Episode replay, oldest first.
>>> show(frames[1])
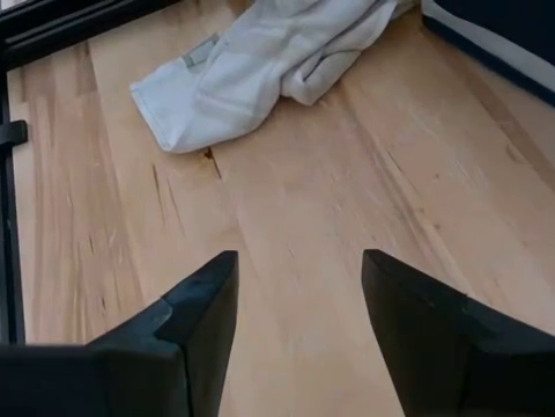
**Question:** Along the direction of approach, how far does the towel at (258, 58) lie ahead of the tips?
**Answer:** Around 243 mm forward.

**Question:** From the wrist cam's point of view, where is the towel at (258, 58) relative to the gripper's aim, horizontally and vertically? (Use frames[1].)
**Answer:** The move is 18 mm to the left and 61 mm up.

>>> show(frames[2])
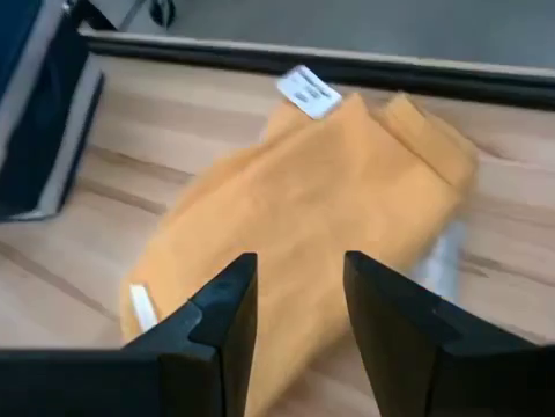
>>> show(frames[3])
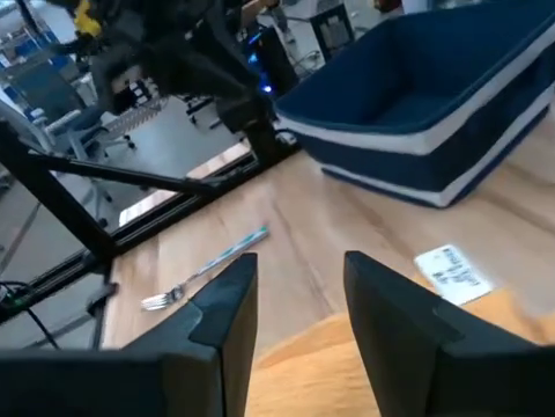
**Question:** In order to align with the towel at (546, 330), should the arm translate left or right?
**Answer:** Looks like right.

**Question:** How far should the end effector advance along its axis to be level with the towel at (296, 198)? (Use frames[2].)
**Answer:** That'd be 181 mm.

